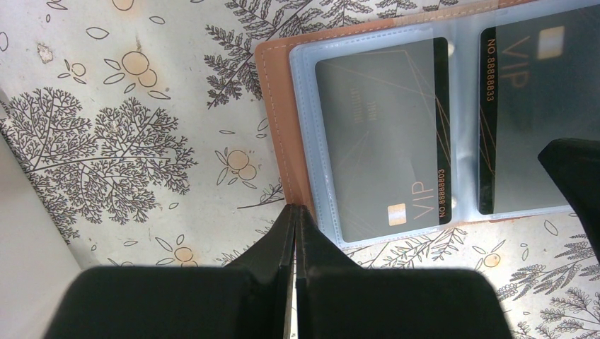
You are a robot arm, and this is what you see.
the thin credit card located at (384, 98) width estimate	5.3 centimetres
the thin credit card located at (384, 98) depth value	12.6 centimetres
